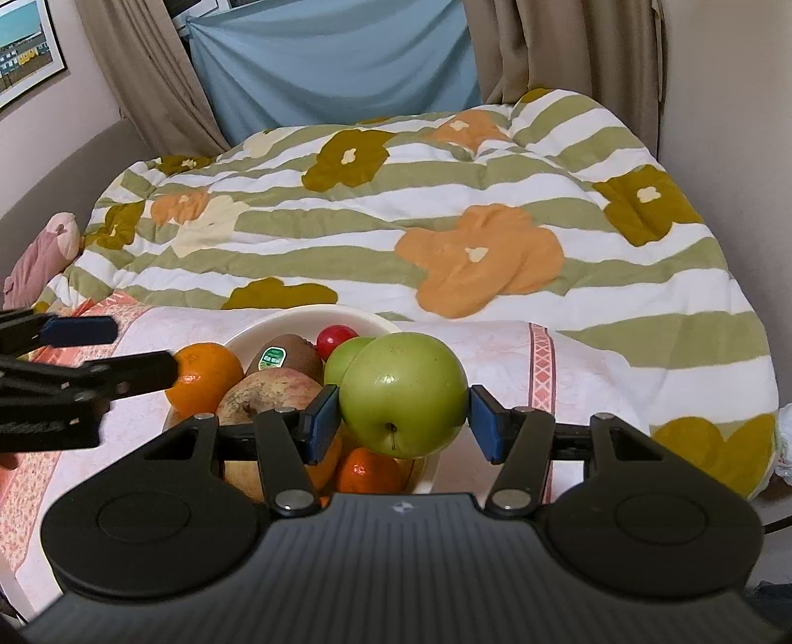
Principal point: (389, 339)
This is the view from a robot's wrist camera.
What is the position of the sticker expressed in the camera frame? Axes: x right, y down, z forward. Answer in millimeters.
Answer:
(-83, 34, 232)
Write the position of the large green apple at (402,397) relative to the camera as x, y, z, in millimeters, using the axes x right, y down, z forward.
Answer:
(1, 31, 121)
